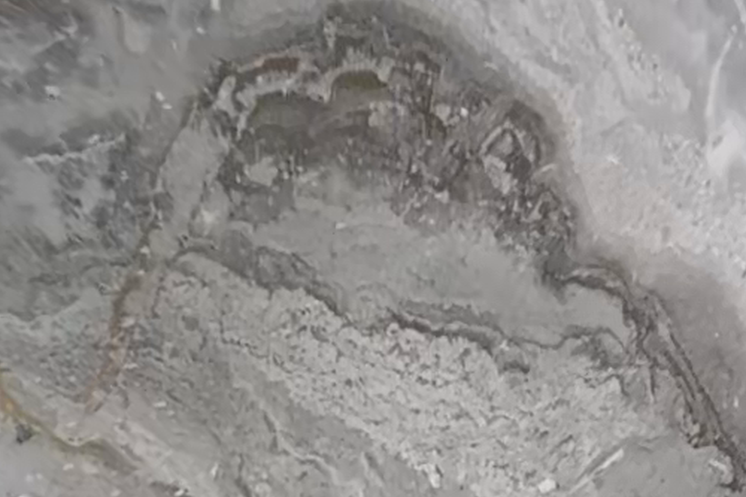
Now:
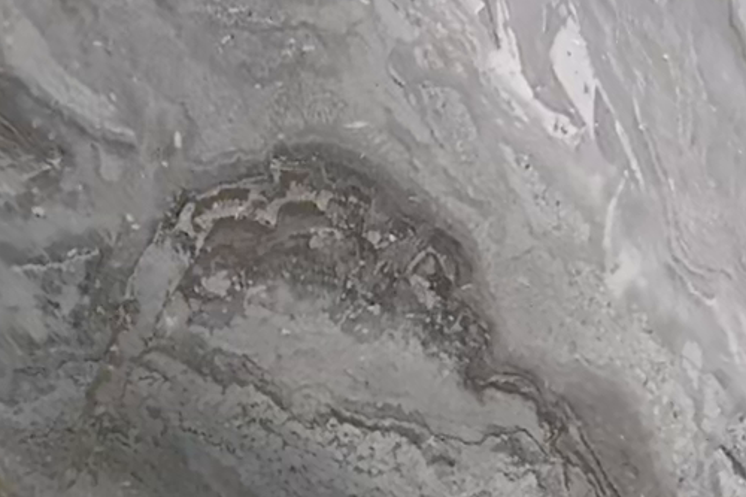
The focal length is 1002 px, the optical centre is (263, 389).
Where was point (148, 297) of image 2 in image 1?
[182, 190]
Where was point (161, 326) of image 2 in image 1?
[198, 222]
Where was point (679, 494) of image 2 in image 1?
out of view
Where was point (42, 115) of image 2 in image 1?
out of view
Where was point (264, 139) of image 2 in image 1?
out of view
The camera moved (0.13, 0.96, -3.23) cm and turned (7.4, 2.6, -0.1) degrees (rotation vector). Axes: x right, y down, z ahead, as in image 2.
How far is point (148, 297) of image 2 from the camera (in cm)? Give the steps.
Match in image 1: (182, 190)
Lens distortion: small, but non-square pixels can throw off triangulation
Estimated depth ≈ 26.1 cm
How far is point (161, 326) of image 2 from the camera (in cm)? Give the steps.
Match in image 1: (198, 222)
Lens distortion: small, but non-square pixels can throw off triangulation
Estimated depth ≈ 26.2 cm
